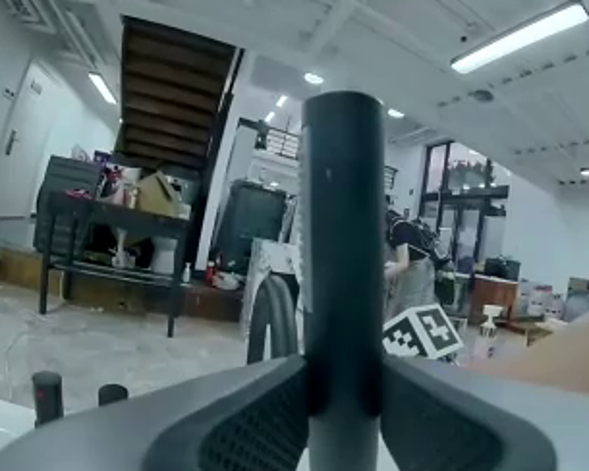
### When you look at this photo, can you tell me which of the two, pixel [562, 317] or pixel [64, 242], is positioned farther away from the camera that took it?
pixel [562, 317]

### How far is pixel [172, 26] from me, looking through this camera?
2.37m

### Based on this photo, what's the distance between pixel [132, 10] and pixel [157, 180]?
1.71m

